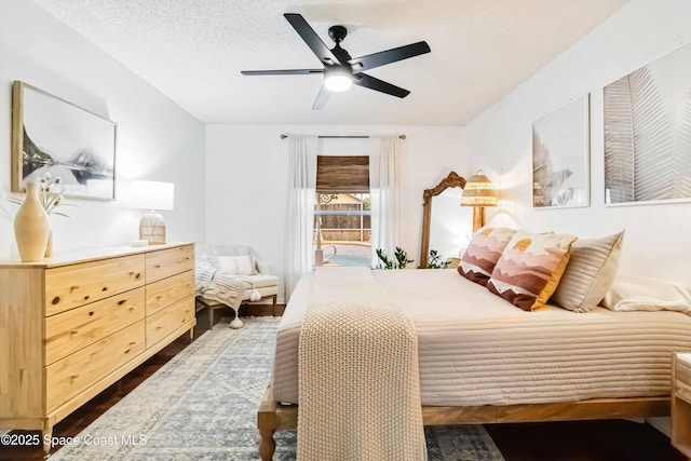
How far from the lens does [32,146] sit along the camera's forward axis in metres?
1.98

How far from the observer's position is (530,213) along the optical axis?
3.03m

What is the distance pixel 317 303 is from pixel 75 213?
6.22ft

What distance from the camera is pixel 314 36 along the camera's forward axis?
1888mm

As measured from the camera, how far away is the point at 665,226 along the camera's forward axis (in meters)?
1.78

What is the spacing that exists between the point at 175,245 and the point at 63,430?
138cm

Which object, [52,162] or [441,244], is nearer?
[52,162]

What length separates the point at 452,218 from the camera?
4.41 m

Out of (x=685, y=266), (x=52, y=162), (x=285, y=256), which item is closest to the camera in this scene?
(x=685, y=266)

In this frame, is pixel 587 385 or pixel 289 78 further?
pixel 289 78

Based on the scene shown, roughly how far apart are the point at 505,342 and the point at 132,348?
2.29m

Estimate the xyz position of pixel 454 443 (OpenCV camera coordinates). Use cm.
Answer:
(56, 110, 174)

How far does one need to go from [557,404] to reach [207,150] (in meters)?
4.52

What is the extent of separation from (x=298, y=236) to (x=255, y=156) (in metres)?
1.25

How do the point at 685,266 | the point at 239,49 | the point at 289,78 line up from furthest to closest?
the point at 289,78, the point at 239,49, the point at 685,266

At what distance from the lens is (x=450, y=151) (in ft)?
15.1

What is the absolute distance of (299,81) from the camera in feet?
10.2

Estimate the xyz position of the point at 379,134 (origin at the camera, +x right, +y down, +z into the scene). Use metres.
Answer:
(0.46, -1.29, 4.52)

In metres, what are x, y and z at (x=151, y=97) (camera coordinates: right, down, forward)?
(-1.86, -1.28, 3.24)

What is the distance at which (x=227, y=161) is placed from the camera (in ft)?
14.9

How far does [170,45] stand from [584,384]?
323 centimetres

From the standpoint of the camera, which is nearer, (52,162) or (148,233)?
(52,162)

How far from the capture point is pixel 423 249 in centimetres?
452
